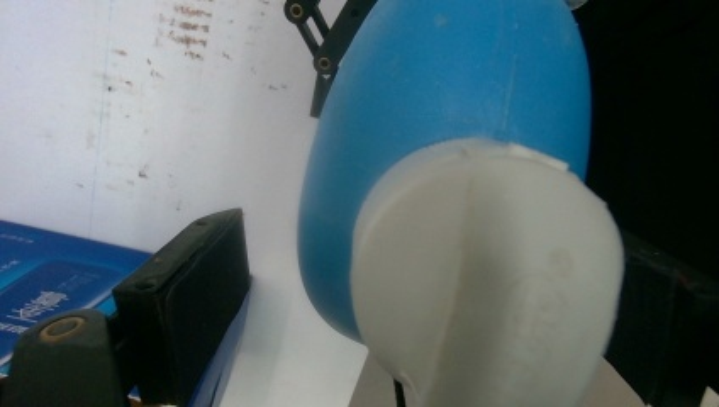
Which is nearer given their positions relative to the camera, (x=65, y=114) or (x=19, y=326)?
(x=19, y=326)

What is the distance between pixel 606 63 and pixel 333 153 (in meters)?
0.41

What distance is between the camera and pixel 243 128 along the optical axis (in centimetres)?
32.8

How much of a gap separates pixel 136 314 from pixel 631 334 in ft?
0.31

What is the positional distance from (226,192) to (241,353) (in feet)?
0.59

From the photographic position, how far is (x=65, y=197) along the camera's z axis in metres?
0.34

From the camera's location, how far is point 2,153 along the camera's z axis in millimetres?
324

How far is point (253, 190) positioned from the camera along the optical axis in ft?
1.13

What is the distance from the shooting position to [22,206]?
1.108 feet

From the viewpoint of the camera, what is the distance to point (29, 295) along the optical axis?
260mm

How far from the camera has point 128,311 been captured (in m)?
0.06

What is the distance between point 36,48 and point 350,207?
14.50 inches

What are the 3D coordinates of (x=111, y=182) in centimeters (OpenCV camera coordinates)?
(-22.8, -2.0, 33.5)

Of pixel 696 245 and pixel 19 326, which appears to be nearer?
pixel 19 326

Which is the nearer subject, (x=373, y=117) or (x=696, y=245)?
(x=373, y=117)

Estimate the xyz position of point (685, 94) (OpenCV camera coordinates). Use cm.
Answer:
(29.9, -10.0, 33.5)

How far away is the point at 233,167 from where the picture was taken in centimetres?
33.7

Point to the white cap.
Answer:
[482,280]
